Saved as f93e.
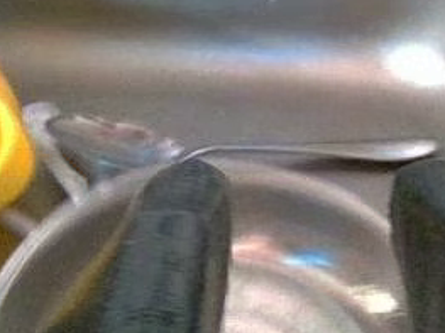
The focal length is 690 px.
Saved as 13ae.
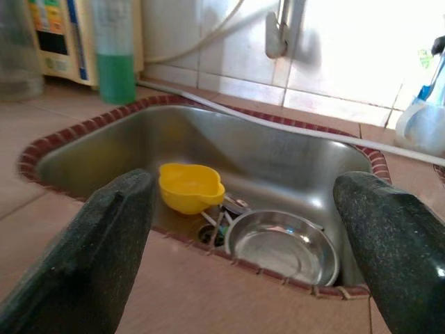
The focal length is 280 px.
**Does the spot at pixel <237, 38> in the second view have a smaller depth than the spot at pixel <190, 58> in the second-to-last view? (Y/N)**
N

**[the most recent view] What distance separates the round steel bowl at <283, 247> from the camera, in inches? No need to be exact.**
17

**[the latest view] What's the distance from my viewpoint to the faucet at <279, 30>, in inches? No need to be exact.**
18

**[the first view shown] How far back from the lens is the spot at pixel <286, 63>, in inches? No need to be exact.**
13

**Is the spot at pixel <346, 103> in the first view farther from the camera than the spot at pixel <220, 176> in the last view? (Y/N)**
N

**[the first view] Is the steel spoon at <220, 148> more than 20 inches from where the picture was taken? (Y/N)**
N

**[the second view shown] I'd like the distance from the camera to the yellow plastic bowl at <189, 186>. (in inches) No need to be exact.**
20

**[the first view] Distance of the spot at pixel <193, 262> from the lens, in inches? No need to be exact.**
3

